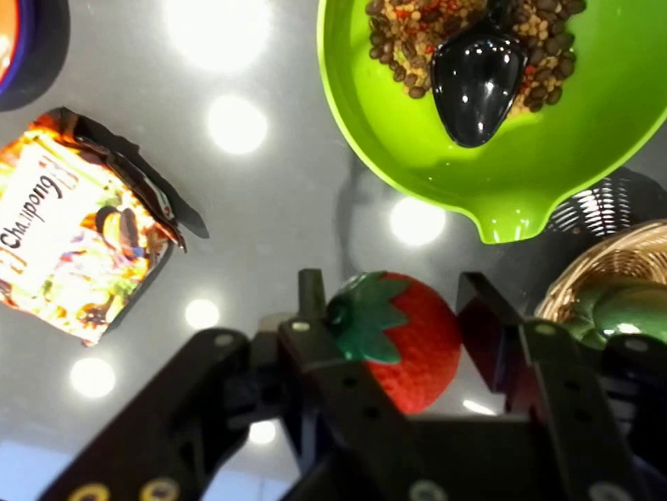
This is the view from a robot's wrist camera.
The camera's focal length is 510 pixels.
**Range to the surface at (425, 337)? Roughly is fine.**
15 cm

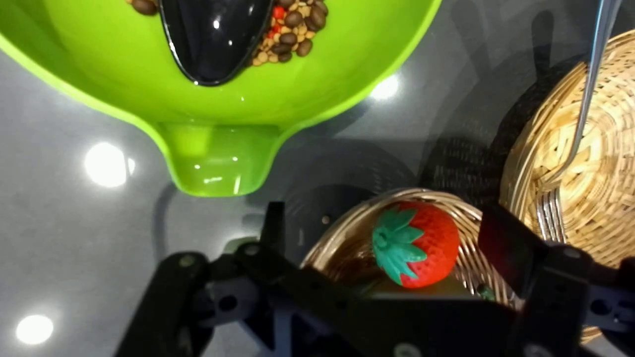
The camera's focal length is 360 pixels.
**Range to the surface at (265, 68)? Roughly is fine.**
20 cm

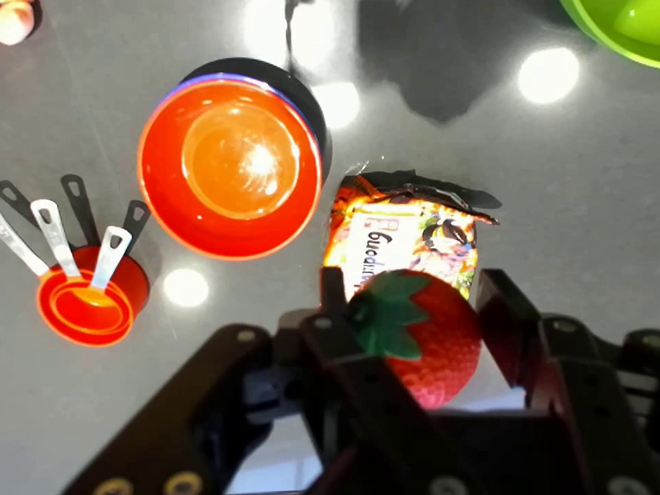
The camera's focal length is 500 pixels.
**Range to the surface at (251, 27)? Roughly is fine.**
38 cm

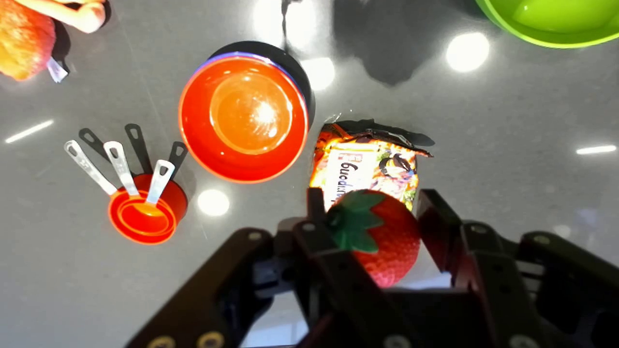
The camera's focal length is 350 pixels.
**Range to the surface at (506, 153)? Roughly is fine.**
44 cm

